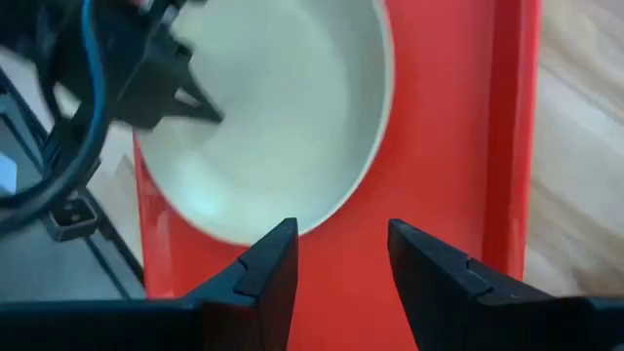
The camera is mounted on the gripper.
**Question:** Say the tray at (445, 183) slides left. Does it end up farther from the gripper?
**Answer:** No.

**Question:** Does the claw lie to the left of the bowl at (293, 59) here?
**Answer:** No.

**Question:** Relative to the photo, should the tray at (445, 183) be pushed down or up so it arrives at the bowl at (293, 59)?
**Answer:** Up.

